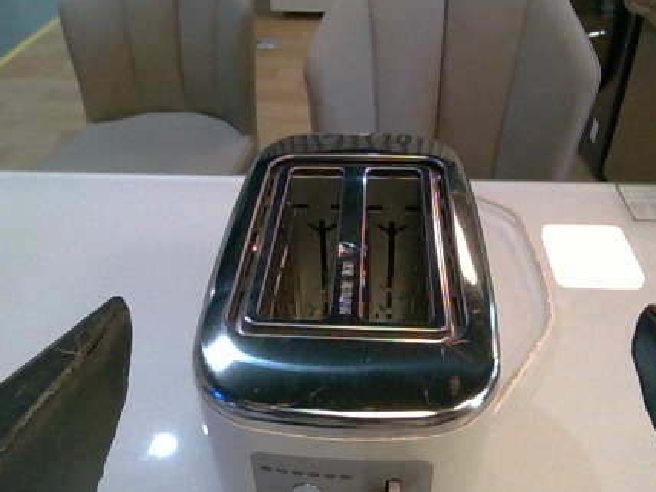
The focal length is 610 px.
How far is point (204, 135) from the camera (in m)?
1.447
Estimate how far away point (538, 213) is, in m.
0.704
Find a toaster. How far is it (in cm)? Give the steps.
Position in the image: (347, 362)
Edge pixels: (196, 340), (497, 340)
Size in pixels = 497 − 196 = 301 px
True size ≈ 14.9 cm
Distance = focal length × true size ÷ size in pixels = 610 × 14.9 ÷ 301 = 30.2 cm
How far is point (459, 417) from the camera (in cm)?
27.1
